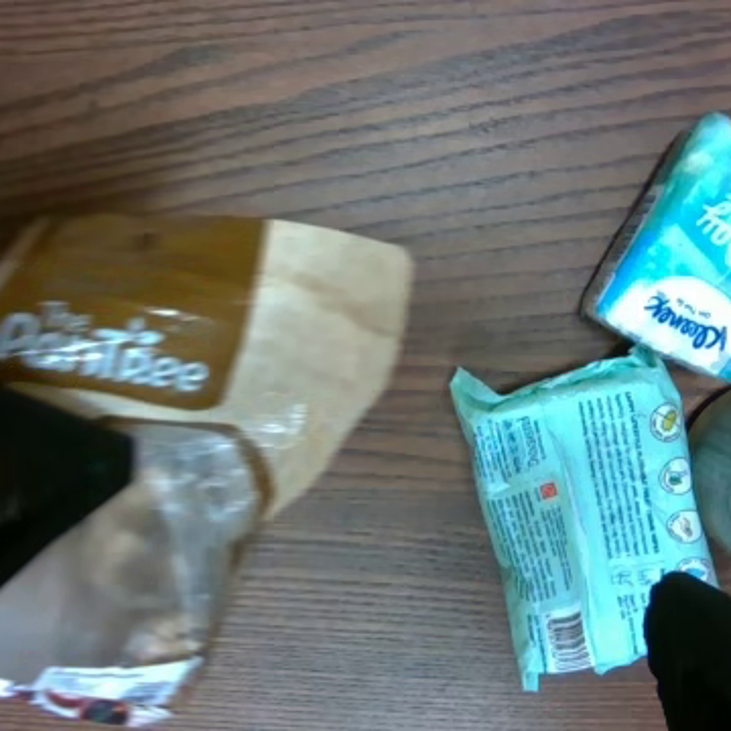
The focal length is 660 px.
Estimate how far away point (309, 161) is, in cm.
24.7
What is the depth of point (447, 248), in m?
0.246
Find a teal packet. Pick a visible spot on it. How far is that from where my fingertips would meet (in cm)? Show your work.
Where the fingertips would meet: pixel (331, 604), depth ≈ 9.5 cm
Teal packet: pixel (575, 439), depth ≈ 22.1 cm
Ahead = object depth - fingertip depth = 22.1 - 9.5 = 12.6 cm
Right of the fingertips ≈ 8.2 cm
Down from the fingertips ≈ -0.9 cm
Distance = sqrt(ahead^2 + right^2 + down^2) = sqrt(12.6^2 + 8.2^2 + (-0.9)^2) = 15.1 cm
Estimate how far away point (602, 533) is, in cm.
23.0
